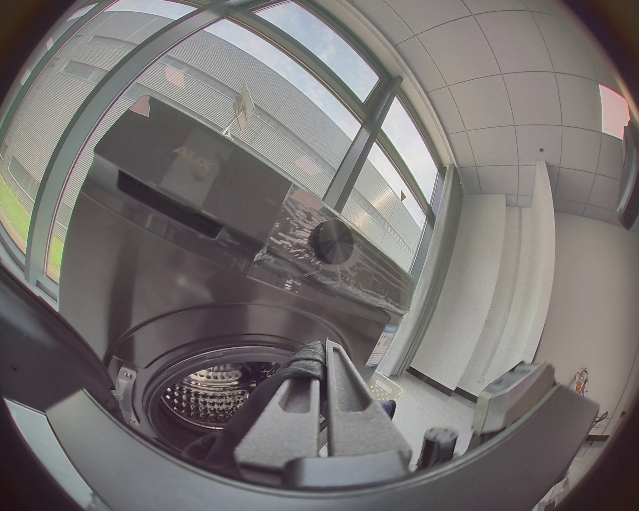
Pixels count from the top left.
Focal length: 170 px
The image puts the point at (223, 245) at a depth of 0.160 metres.
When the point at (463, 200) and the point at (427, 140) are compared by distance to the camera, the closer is the point at (427, 140).
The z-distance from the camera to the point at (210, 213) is 0.141 metres.
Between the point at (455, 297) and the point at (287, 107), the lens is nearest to the point at (287, 107).
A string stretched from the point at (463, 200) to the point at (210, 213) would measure 3.145 metres.
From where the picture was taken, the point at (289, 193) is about 0.194 metres away.
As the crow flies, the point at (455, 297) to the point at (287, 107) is 2.604 metres.
